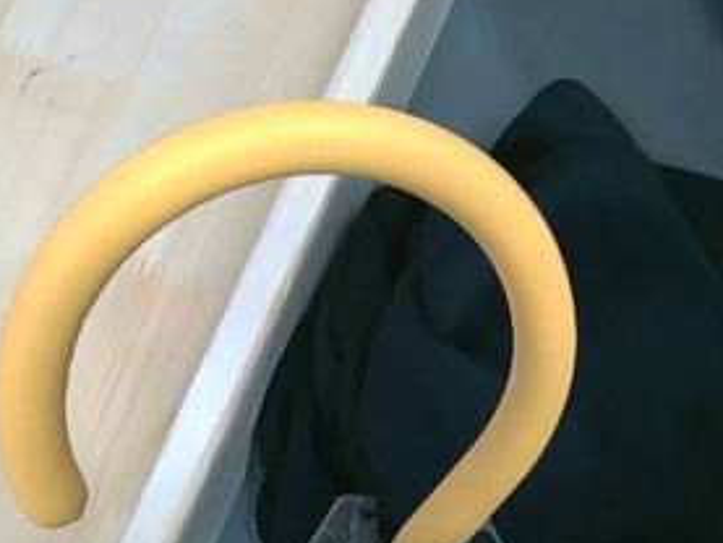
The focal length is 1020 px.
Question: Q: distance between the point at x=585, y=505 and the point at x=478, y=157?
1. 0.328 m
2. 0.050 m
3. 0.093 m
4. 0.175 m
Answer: 4

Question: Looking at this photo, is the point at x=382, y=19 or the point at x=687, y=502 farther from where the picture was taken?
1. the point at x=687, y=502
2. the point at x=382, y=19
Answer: 2

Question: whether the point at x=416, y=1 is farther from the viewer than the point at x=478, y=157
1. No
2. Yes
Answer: 2

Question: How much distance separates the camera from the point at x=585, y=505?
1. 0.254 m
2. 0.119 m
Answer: 1

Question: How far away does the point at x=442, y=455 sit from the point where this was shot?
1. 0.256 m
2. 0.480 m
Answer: 1

